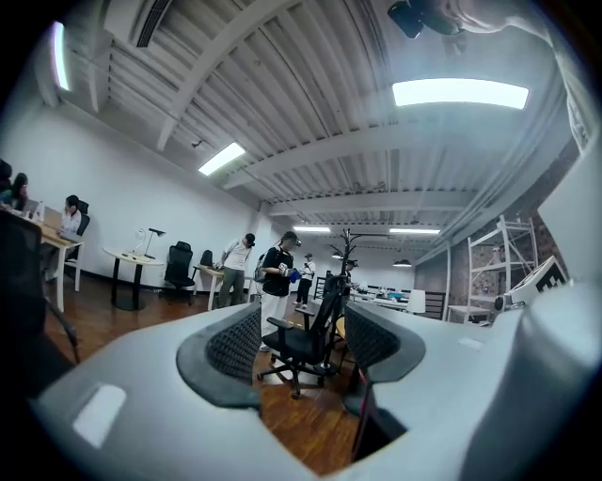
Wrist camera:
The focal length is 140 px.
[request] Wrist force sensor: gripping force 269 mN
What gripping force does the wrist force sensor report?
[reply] 269 mN
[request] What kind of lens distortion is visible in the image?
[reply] Strong fisheye curvature with dark corners
[request] Please identify which of the black office chair at <296, 340> and the spot at <324, 209> is nearest the camera.
[reply] The nearer one is the black office chair at <296, 340>.
[request] Guess how far the spot at <363, 226> is from the lens.
[reply] About 4.44 metres from the camera.
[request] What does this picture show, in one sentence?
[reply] It is a fisheye view of an office-like room with a wooden floor, desks, black office chairs and several people standing or sitting.
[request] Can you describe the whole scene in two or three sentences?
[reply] A large room with white walls and a ribbed ceiling is lit by bright rectangular lights. Some people stand near the middle while others sit at a table on the left. Black office chairs and desks are spread over a brown wooden floor, and a white shelving rack stands on the right.
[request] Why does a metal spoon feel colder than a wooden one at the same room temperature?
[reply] Metal conducts heat away from your hand faster than wood does.
